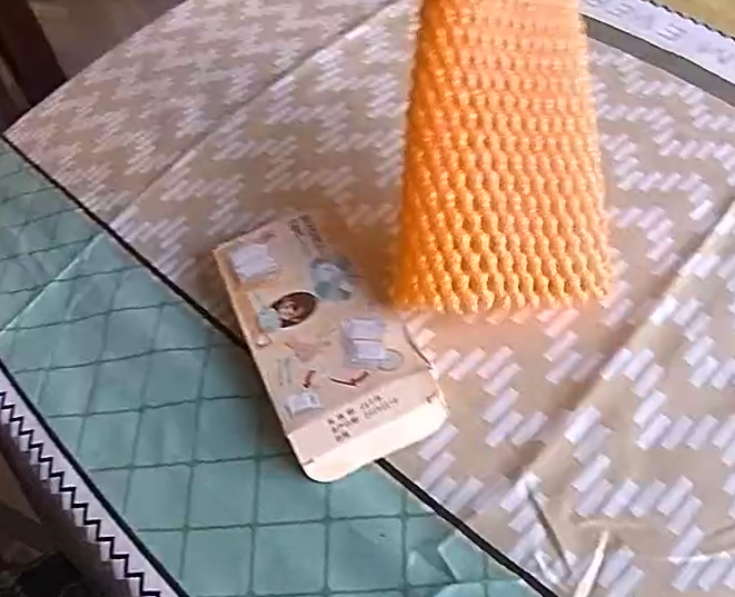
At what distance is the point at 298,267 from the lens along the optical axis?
0.923 feet

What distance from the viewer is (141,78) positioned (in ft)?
1.399

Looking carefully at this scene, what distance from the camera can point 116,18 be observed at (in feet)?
7.010

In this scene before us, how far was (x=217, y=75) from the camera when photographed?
0.408 metres

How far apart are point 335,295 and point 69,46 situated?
227.9 centimetres

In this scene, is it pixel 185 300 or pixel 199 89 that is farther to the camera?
pixel 199 89

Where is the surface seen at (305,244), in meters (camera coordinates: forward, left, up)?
(0.289, 0.026, 0.023)

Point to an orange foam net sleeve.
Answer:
(505,142)

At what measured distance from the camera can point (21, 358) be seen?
0.299 meters

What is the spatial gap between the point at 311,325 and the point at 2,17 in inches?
62.21

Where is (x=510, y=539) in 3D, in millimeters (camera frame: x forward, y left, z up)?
(213, -47, -79)

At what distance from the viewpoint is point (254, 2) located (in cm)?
46.3

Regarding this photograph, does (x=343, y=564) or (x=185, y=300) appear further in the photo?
(x=185, y=300)

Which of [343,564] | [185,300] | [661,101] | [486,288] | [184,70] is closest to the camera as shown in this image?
[343,564]

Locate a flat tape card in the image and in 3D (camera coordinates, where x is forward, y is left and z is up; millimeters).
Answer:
(333, 354), at (251, 13, -20)

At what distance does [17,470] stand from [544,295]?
0.232 metres

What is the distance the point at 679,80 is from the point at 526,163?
18.5 centimetres

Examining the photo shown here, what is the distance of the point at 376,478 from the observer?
235 mm

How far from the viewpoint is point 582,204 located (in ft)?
0.777
